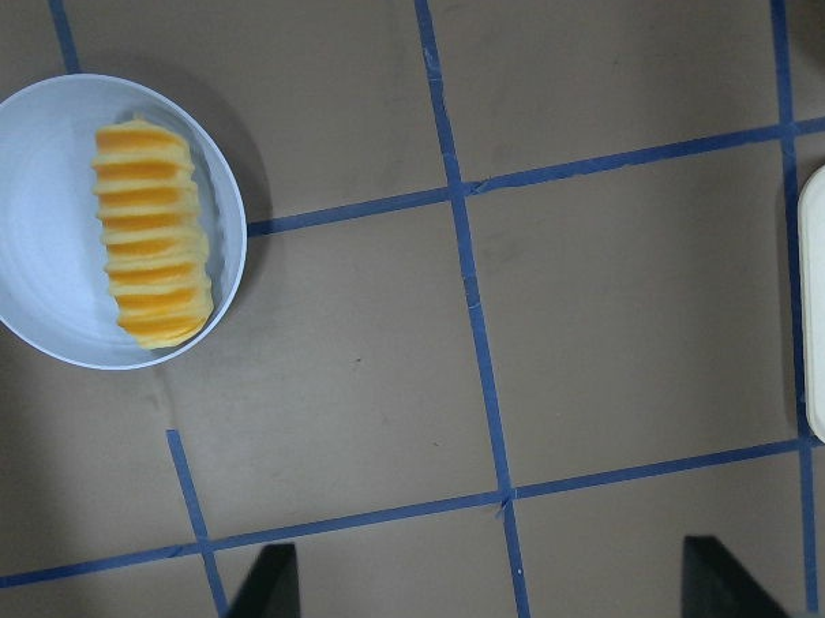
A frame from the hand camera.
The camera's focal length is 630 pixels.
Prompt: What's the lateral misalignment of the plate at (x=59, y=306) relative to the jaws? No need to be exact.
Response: Left by 290 mm.

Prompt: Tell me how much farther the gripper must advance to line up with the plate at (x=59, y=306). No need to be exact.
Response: About 307 mm.

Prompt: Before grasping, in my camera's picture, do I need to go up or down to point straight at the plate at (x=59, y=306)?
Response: Up.

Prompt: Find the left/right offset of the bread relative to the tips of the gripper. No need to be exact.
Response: Left by 199 mm.

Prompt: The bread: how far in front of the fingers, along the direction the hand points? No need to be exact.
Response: About 267 mm.

